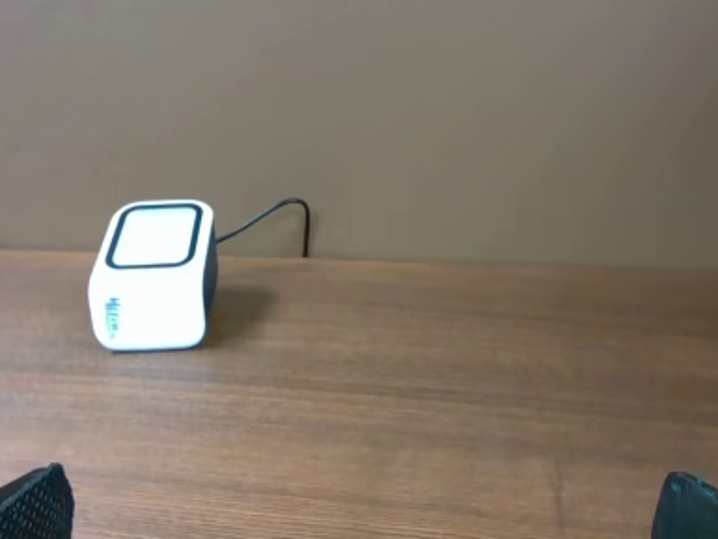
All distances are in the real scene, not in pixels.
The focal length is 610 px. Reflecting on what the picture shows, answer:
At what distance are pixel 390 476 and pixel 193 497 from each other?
114mm

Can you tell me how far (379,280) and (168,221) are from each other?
203mm

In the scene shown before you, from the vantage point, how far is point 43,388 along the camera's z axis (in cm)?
44.1

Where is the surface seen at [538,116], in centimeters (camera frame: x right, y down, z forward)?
(16.5, -14.0, 55.6)

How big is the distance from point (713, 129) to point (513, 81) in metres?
0.185

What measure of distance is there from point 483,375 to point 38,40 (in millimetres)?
522

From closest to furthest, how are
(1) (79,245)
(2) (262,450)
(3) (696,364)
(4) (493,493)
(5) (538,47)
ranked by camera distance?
(4) (493,493) → (2) (262,450) → (3) (696,364) → (5) (538,47) → (1) (79,245)

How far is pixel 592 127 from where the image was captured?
1.816ft

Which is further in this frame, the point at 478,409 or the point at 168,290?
the point at 168,290

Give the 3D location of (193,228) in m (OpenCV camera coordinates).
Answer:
(-0.139, -0.034, 0.510)

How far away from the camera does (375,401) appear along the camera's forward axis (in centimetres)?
41.7

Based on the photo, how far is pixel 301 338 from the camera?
1.633 ft

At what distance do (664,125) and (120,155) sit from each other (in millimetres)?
530

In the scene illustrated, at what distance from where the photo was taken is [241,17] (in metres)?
0.553

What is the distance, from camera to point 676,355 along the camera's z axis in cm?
46.3

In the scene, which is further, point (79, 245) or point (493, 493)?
point (79, 245)

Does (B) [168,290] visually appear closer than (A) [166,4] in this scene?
Yes

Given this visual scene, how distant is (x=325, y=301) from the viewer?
55.6 cm

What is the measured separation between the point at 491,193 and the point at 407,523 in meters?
0.359

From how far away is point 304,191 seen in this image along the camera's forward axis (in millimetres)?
618

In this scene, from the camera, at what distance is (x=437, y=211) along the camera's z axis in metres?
0.609

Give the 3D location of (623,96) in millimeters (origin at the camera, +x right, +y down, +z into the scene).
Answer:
(236, -155, 538)

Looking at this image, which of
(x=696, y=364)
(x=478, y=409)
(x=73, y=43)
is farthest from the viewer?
(x=73, y=43)
